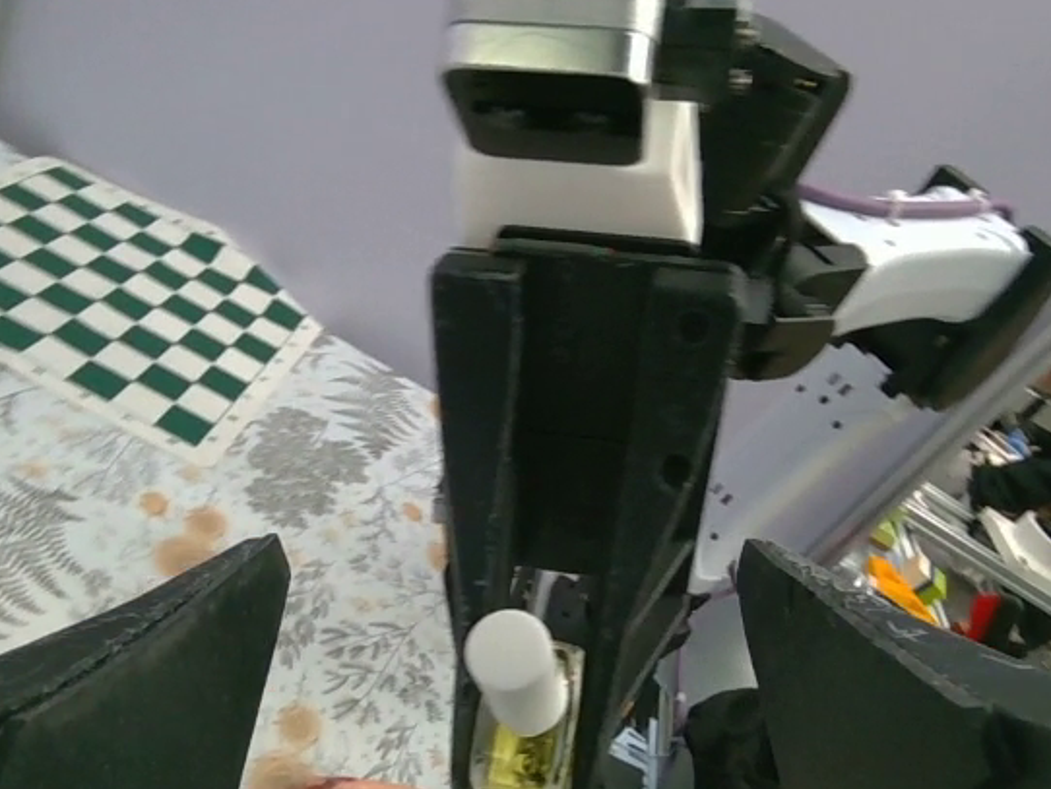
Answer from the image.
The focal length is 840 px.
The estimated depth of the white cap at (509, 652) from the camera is 15.1 cm.
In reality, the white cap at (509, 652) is 1.5 cm wide.
